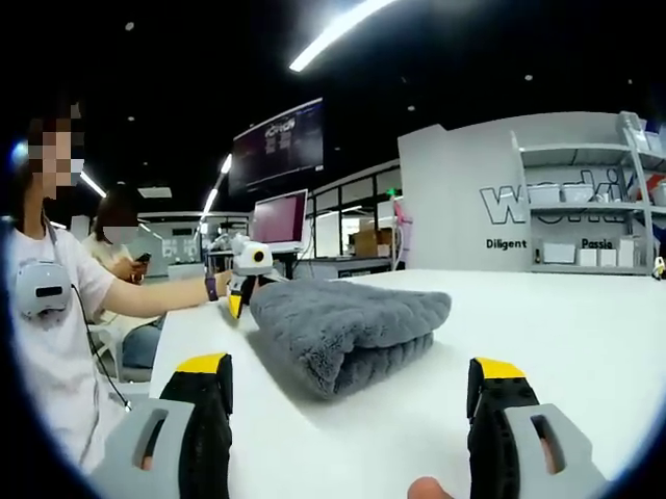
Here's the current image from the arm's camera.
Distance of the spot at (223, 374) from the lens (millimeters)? Approximately 85 millimeters.
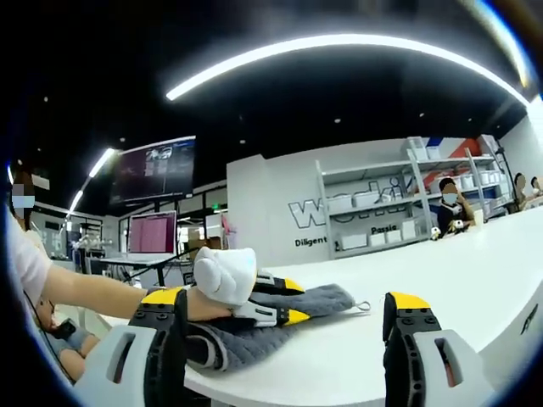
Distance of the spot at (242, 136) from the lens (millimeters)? Approximately 2799 millimeters.
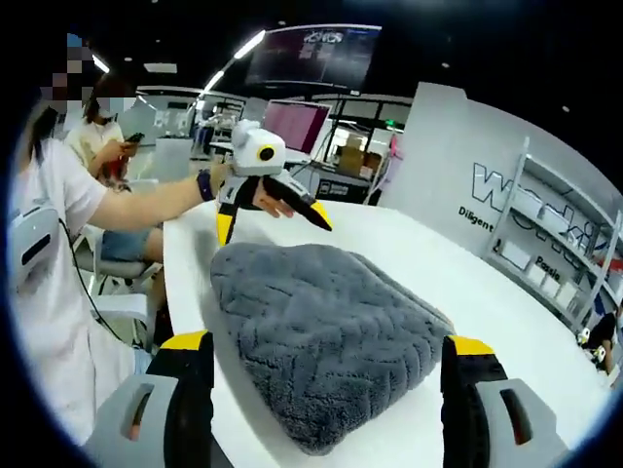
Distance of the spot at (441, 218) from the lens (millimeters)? Approximately 2365 millimeters.
